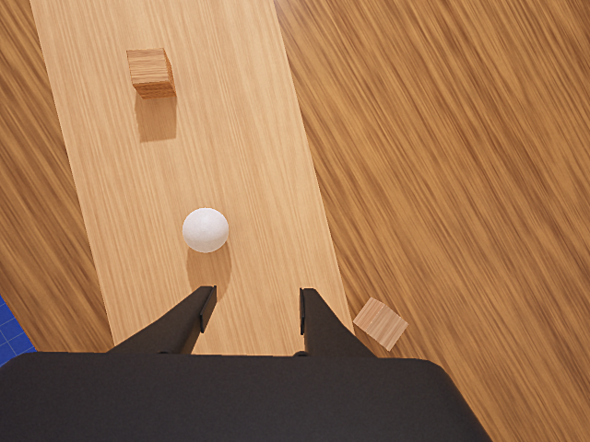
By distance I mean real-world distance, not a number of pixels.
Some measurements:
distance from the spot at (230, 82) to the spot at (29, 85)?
around 17.5 cm
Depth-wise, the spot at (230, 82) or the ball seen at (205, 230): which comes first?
the ball seen at (205, 230)
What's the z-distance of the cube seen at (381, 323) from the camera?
around 28.2 cm
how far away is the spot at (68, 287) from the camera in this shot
around 26.8 cm
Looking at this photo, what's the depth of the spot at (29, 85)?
around 26.9 cm
